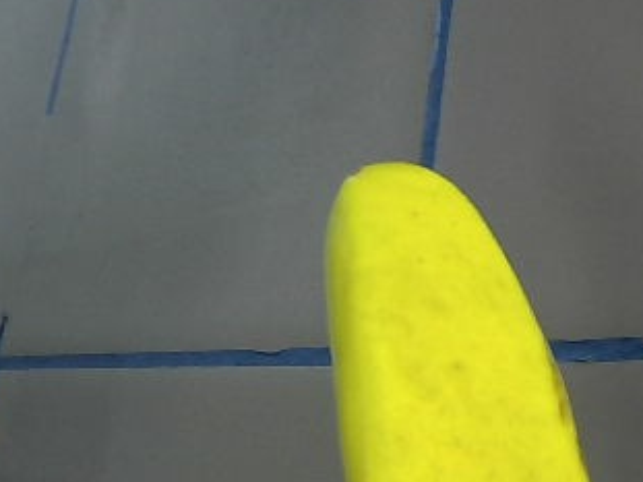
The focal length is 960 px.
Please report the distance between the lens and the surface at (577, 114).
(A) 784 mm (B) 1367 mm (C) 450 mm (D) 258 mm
(C) 450 mm
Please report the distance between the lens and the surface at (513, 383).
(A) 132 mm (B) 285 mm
(A) 132 mm
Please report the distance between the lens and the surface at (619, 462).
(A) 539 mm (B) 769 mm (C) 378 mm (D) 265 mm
(C) 378 mm
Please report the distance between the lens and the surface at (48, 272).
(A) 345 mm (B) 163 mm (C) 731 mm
(C) 731 mm
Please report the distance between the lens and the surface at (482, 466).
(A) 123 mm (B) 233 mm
(A) 123 mm
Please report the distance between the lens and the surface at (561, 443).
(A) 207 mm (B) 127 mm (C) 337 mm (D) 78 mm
(B) 127 mm
